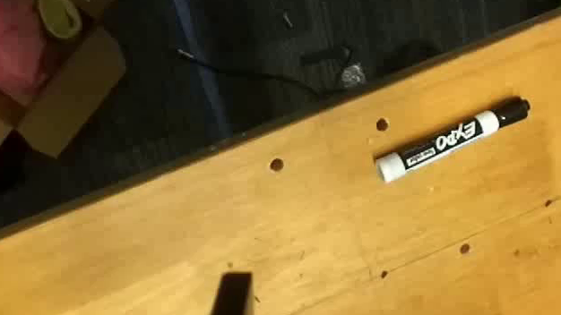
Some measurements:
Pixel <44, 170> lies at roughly 136.0 cm from the camera.
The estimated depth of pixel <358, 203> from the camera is 48.3 cm.
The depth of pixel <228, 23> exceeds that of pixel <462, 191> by 85.7 cm.
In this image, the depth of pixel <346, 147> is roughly 46.8 cm.
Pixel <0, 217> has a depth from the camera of 136.7 cm.
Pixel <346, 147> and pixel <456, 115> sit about 8.6 cm from each other.
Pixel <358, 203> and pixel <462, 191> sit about 8.5 cm from each other.
